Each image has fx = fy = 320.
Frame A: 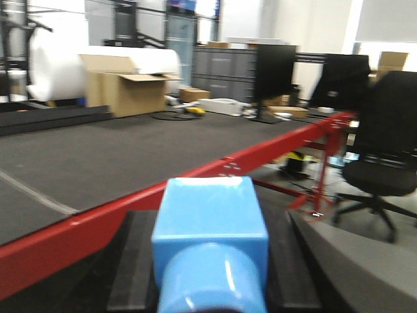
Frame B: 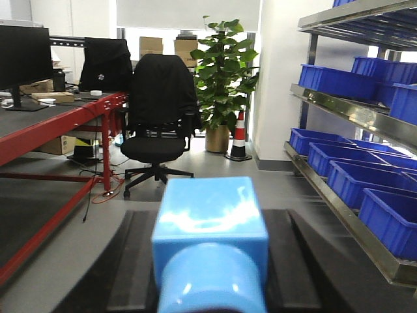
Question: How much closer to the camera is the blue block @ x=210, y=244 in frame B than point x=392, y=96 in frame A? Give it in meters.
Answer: 2.10

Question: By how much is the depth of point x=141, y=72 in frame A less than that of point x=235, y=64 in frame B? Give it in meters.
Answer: 0.91

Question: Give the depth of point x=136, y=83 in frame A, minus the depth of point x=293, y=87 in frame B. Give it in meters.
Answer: -0.84

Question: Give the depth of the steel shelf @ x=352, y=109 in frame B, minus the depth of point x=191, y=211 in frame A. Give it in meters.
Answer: 1.58

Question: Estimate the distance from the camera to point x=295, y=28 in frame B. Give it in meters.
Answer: 2.75

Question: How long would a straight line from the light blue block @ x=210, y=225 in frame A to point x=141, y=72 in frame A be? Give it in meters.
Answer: 2.22

